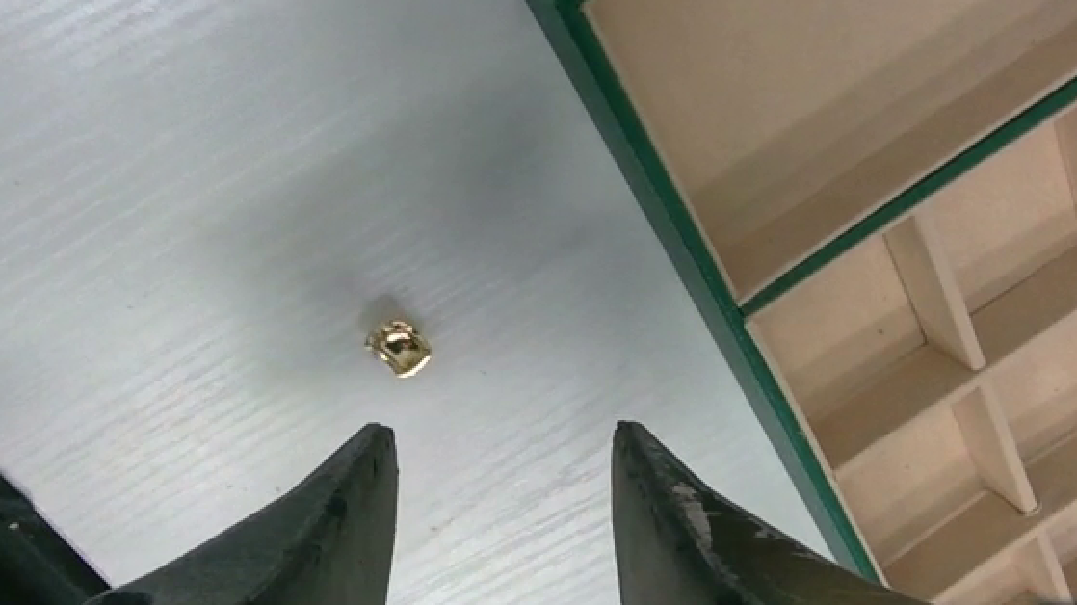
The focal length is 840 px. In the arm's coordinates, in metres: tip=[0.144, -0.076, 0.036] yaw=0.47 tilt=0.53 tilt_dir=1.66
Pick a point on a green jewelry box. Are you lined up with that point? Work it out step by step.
Green jewelry box: at (948, 87)
Spot straight below the gripper: (469, 375)
Gap right in the picture ~ 0.097 m
Gap up in the picture ~ 0.056 m
Picture right, in the arm's axes = (cos(yaw), sin(yaw)) = (cos(0.47), sin(0.47)) = (0.892, 0.453)
Picture up, in the arm's axes = (-sin(yaw), cos(yaw)) = (-0.453, 0.892)
Move = gap right * picture right + gap up * picture up = 0.097 * (0.892, 0.453) + 0.056 * (-0.453, 0.892) = (0.061, 0.094) m
New position = tip + move = (0.144, -0.076) + (0.061, 0.094) = (0.205, 0.018) m
Length of the move = sqrt(0.061**2 + 0.094**2) = 0.112 m
Lined up (within 0.02 m)? 0.112 >= 0.02, so no
